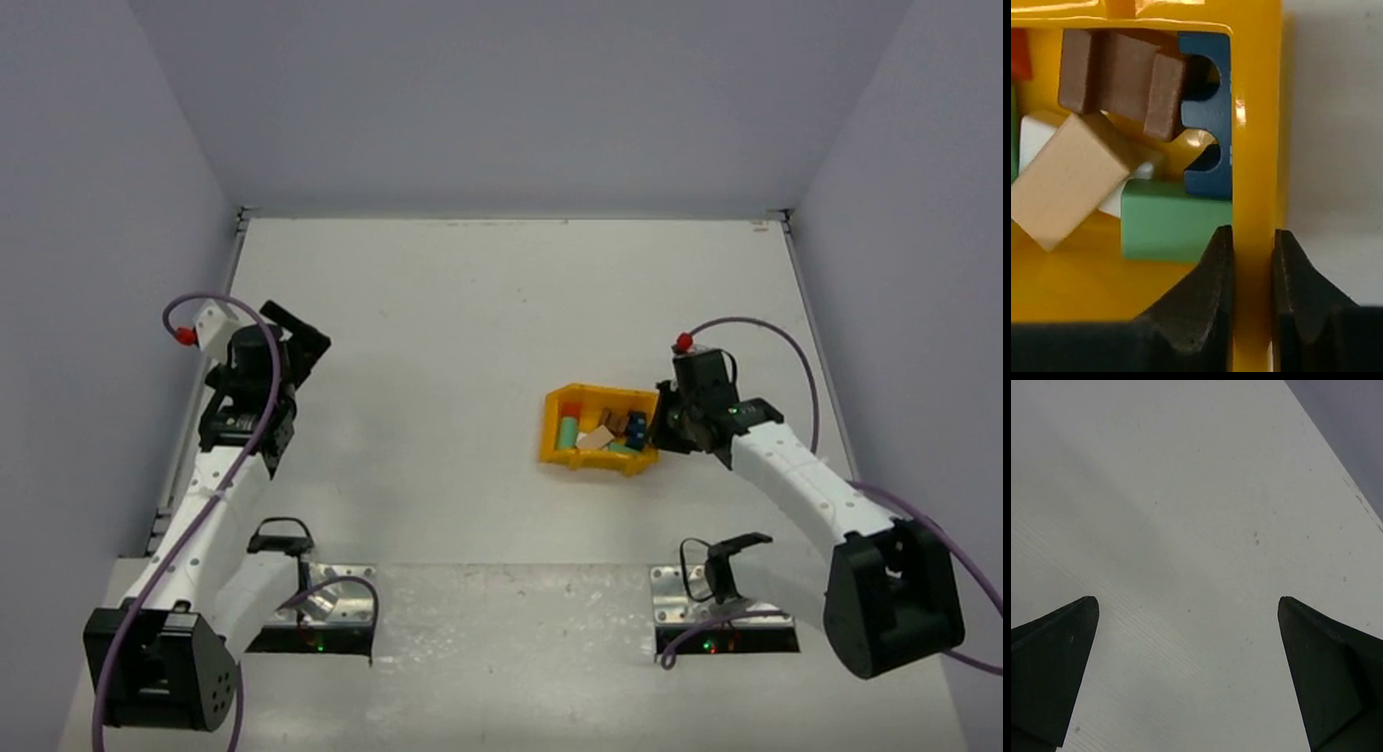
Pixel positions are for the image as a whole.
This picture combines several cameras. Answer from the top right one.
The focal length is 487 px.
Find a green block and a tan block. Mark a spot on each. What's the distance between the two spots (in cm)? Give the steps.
Green block: at (1165, 219), depth ≈ 18.6 cm
Tan block: at (1064, 180), depth ≈ 18.8 cm
Gap across the image ≈ 4.3 cm
Depth gap = 18.8 − 18.6 = 0.2 cm
Total distance = √(gap across the image² + depth gap²) = √(4.3² + 0.2²) = 4.3 cm
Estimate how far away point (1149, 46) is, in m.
0.16
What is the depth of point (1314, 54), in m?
0.17
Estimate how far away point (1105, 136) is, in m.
0.18
